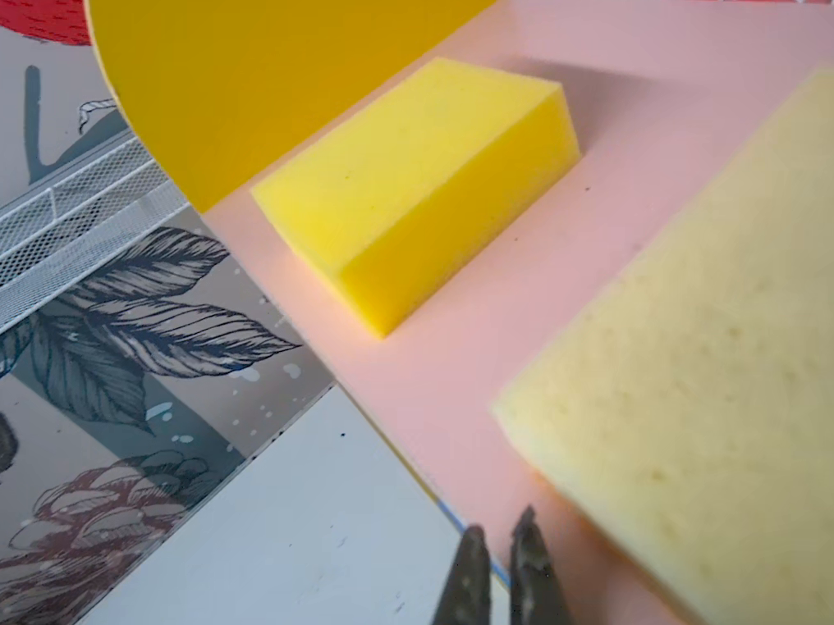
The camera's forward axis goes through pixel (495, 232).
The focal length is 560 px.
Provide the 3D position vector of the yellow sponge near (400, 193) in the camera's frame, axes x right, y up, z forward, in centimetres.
[-2.7, 1.1, 15.3]
